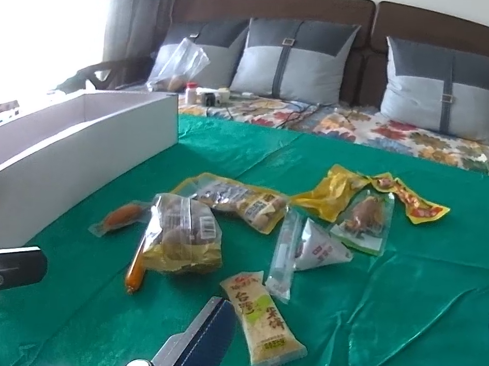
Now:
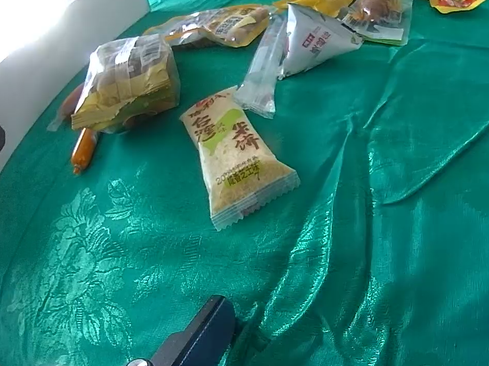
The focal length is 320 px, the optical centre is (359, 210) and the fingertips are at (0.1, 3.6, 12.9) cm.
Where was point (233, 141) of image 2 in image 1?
[267, 320]
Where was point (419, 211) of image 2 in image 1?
out of view
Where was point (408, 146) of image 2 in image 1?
[373, 339]
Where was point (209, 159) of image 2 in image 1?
[251, 329]
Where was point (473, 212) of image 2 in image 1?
out of view
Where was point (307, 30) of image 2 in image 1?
[317, 242]
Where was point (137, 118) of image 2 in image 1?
[188, 272]
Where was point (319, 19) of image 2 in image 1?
[325, 233]
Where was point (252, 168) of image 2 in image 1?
[280, 341]
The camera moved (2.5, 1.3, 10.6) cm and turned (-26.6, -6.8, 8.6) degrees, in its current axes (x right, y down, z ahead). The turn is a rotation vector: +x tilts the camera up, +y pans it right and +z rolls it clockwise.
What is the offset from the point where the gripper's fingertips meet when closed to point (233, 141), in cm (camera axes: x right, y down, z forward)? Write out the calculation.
Same point in image 1: (267, 320)
Lens distortion: large, but it mostly cancels out here
Corrected for the turn = (267, 320) rotated by (26.6, 6.8, -8.6) degrees = (316, 176)
Parallax in x = 316 - 233 = 83 px
Pixels from centre = 316 - 359 = -43 px
Depth = (focal length · move right - pixels from centre · move ahead) / parallax = (320 · 2.5 - (-43) · 10.6) / 83 = (800 - (-455.8)) / 83 = 1255.8 / 83 = 15.1 cm
Right of the camera ≈ -6.4 cm
Down from the camera ≈ -3.5 cm
Offset = (right, down, depth) - fingertips = (-6.4, -3.5, 15.1) - (0.1, 3.6, 12.9) = (-6.5, -7.1, 2.2) cm
Would the fingertips close on that exact spot? no
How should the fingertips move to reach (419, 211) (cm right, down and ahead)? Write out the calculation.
Same point in image 1: out of view, so can't triangulate
Depth ≈ 13.8 cm
Right of the camera = (x - centre x) · depth / focal length = (419 - 359) · 13.8 / 320 = 2.6 cm
Down from the camera = (y - centre y) · depth / focal length = (211 - 210) · 13.8 / 320 = 0.0 cm
Offset = (right, down, depth) - fingertips = (2.6, 0.0, 13.8) - (0.1, 3.6, 12.9) = (2.5, -3.6, 0.9) cm
Would the fingertips close on that exact spot? no
